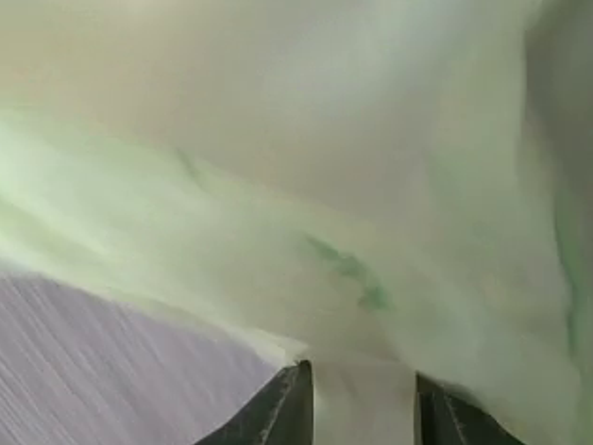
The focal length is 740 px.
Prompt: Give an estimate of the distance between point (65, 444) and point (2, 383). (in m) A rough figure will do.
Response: It comes to 0.03 m.

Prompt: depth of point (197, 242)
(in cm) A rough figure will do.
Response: It's roughly 23 cm from the lens.

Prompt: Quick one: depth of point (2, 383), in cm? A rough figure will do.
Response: That's 27 cm.

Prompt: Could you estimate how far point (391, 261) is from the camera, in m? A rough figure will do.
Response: Point (391, 261) sits about 0.20 m away.

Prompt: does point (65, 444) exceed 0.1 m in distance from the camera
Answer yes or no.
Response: yes

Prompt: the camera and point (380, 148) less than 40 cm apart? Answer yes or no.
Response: yes

